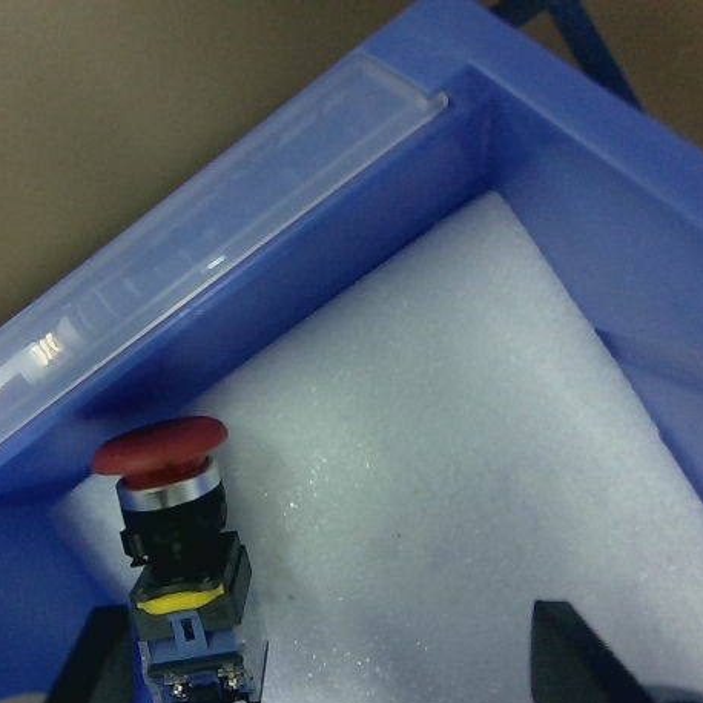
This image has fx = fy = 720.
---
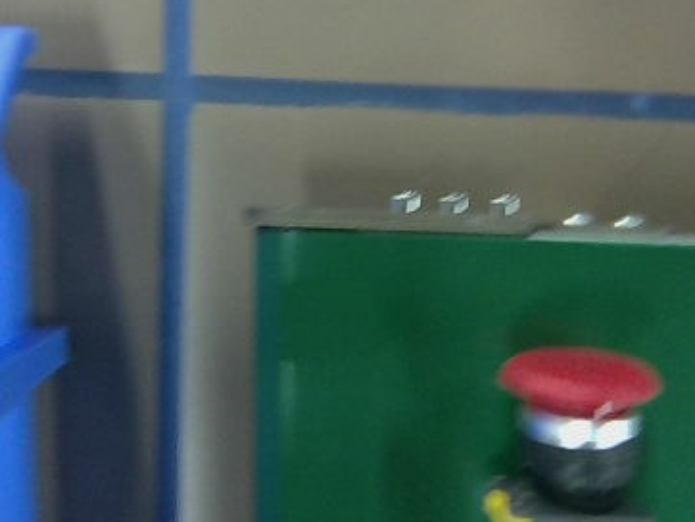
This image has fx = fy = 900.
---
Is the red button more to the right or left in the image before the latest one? left
